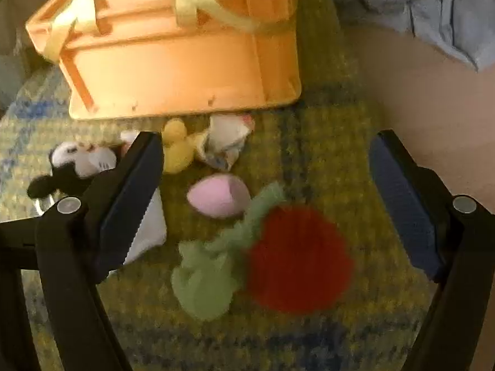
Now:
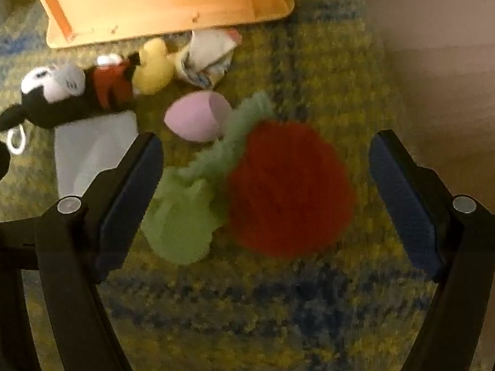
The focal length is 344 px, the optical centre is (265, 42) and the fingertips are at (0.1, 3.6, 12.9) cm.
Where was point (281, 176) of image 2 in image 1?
[290, 246]
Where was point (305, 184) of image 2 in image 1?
[310, 253]
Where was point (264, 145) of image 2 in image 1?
[277, 224]
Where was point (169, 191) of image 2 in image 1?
[198, 262]
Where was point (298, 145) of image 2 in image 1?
[305, 220]
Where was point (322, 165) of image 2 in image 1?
[326, 238]
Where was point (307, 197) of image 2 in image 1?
[312, 264]
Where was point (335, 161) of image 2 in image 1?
[337, 235]
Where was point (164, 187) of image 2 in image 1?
[192, 257]
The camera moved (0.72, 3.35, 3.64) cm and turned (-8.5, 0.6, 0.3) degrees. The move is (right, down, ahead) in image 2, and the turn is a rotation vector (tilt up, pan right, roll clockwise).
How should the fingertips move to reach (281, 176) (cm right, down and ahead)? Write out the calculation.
Match in image 1: (290, 246)
Lens distortion: too large to triangulate
Depth ≈ 16.2 cm
Right of the camera ≈ 0.8 cm
Down from the camera ≈ 6.7 cm
Offset = (right, down, depth) − fingertips = (0.8, 6.7, 16.2) − (0.1, 3.6, 12.9) = (0.7, 3.1, 3.3) cm
Is that point where the fingertips would close? no
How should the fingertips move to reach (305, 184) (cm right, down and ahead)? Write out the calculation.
Match in image 1: (310, 253)
Lens distortion: too large to triangulate
Depth ≈ 15.8 cm
Right of the camera ≈ 2.0 cm
Down from the camera ≈ 7.0 cm
Offset = (right, down, depth) − fingertips = (2.0, 7.0, 15.8) − (0.1, 3.6, 12.9) = (1.9, 3.4, 2.9) cm
Is that point where the fingertips would close? no
